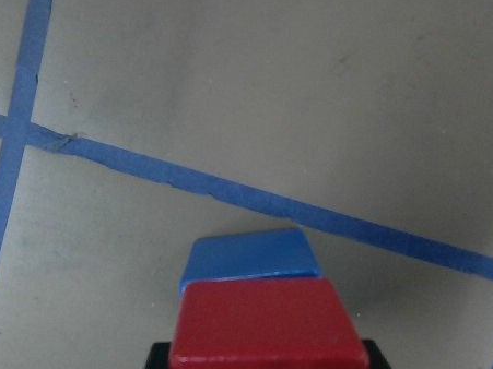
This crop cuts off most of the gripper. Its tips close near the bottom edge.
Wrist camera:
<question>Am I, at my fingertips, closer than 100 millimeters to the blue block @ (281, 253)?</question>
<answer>yes</answer>
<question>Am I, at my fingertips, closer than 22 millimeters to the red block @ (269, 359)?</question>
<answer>no</answer>
